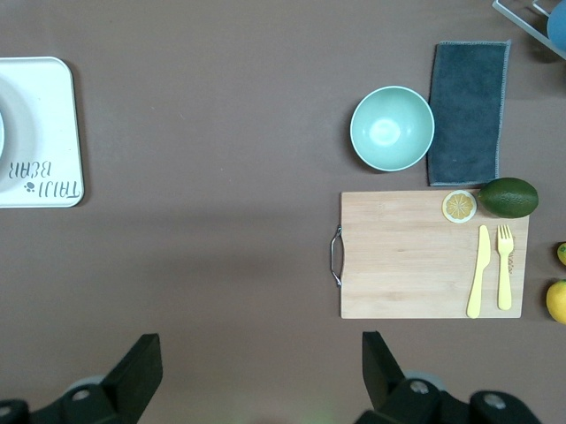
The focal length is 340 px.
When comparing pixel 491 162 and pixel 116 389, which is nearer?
pixel 116 389

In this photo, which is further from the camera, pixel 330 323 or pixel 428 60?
pixel 330 323

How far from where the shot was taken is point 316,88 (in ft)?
1.931

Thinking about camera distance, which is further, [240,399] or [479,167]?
[240,399]

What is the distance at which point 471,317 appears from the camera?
625 mm

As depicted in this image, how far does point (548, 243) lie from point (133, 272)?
769 mm

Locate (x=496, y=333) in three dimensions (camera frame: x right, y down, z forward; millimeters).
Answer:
(397, 226, 636)

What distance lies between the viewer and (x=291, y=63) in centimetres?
58.4

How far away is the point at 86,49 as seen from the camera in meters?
0.596

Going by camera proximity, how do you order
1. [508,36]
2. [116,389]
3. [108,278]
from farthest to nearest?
[108,278], [508,36], [116,389]

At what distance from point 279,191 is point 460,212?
32.2cm

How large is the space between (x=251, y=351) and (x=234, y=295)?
4.63 inches

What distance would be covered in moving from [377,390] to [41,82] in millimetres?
735

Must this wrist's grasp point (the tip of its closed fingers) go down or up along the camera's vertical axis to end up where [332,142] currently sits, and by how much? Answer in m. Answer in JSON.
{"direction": "up", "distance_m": 0.184}

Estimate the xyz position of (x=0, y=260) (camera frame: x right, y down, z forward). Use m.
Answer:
(-0.555, 0.091, 0.661)

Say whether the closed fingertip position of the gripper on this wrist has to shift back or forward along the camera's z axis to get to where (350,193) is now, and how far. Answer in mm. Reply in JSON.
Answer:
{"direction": "forward", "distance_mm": 443}

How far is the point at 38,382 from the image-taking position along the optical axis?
0.697 metres

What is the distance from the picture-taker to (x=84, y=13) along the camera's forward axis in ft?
1.928

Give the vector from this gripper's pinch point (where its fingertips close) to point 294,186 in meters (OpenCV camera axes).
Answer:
(0.029, -0.107, 0.451)

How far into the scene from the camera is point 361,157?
0.555m

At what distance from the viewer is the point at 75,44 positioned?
1.955ft

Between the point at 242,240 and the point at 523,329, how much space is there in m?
0.551

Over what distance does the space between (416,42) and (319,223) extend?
349 mm

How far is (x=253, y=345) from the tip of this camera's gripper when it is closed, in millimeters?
540

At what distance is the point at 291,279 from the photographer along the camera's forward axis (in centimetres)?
64.0

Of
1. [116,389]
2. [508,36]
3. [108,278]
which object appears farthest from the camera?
[108,278]

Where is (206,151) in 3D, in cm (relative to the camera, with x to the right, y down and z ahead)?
(-14.0, -11.1, 61.2)
